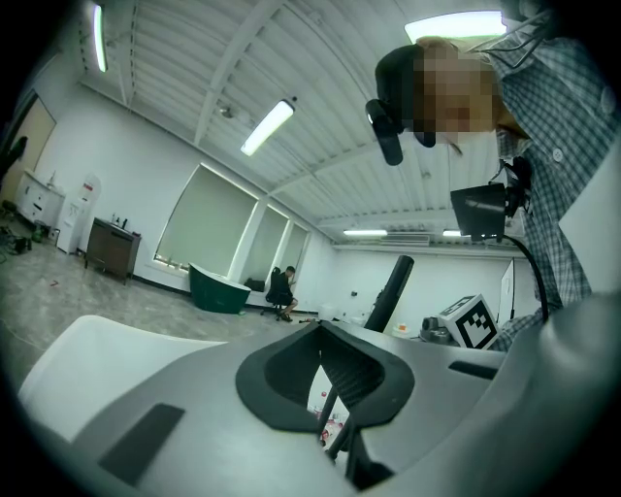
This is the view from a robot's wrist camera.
[INFO] more distant of the spot at (243, 302) / the spot at (269, 262): the spot at (269, 262)
[INFO] the spot at (319, 212) depth from viewpoint: 4.1 m
[INFO] depth reading for the spot at (230, 150): 2.4 m
[INFO] 3D dist the spot at (400, 317) to the spot at (243, 302): 4.0 m
